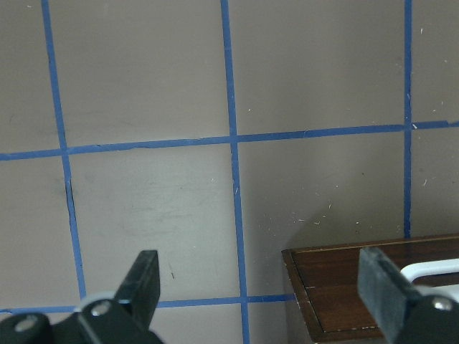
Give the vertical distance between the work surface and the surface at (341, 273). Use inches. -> 3.6 inches
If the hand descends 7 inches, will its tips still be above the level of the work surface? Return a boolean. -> true
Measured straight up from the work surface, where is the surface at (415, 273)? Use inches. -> 6.7 inches
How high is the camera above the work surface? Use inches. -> 18.4 inches
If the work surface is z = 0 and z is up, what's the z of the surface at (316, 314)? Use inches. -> 6.7 inches
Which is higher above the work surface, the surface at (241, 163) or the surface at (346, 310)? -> the surface at (346, 310)
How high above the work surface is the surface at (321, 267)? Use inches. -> 2.8 inches
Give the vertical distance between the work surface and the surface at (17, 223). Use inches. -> 0.0 inches
